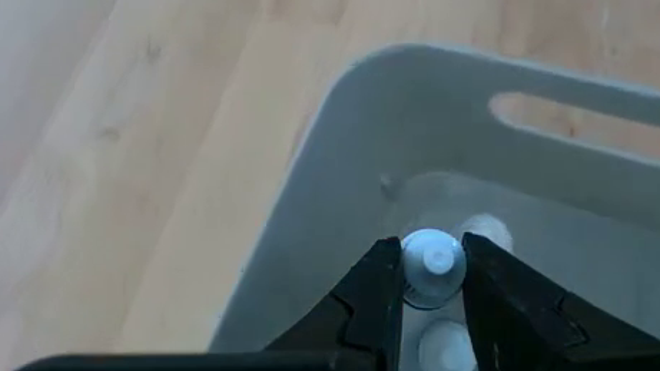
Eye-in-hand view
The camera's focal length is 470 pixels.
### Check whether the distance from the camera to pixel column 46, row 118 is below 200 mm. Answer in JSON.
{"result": false}

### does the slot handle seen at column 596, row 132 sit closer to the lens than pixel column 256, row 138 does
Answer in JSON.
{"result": true}

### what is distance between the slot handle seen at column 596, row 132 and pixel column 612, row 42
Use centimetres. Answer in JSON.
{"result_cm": 4.4}

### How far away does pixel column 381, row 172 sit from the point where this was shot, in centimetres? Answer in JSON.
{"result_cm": 17.2}

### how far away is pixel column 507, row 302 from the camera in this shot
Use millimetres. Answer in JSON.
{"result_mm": 73}

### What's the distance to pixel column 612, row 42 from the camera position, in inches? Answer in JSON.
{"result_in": 7.3}

